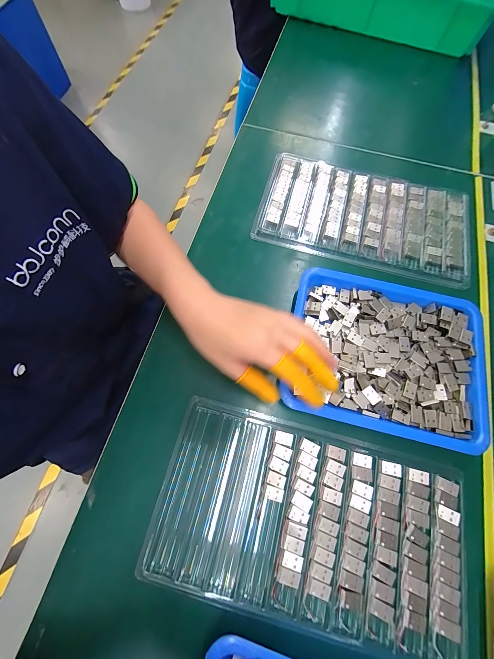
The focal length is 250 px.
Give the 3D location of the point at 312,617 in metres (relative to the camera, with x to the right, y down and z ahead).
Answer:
(0.058, 0.254, 0.224)

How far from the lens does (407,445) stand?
273 mm

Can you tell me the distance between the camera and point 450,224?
361 millimetres

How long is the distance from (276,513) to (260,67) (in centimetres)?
129.4

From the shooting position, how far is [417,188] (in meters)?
0.380

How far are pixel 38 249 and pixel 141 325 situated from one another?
0.239 metres

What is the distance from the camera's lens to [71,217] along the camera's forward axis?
0.217m

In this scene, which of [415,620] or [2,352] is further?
[415,620]

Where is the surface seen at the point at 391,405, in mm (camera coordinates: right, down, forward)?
(156, 83, 275)

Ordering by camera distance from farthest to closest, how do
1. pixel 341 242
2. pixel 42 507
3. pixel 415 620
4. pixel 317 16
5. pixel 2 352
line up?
pixel 42 507
pixel 317 16
pixel 341 242
pixel 415 620
pixel 2 352

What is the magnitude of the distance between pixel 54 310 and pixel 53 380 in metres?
0.072

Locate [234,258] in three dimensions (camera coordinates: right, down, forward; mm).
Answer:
(-17, -98, 354)

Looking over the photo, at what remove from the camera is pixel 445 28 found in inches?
19.85

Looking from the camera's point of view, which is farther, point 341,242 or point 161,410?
point 341,242

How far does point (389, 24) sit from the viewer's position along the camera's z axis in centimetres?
50.9

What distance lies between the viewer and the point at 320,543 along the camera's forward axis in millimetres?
239

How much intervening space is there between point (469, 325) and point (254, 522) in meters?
0.319

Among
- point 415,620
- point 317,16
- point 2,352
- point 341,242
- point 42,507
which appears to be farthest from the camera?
point 42,507

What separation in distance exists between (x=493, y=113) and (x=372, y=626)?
0.758 metres

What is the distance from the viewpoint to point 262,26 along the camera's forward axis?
0.797 metres

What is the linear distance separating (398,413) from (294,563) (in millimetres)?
175

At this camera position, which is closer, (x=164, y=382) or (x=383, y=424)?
(x=383, y=424)

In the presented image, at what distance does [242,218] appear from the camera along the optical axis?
377 mm
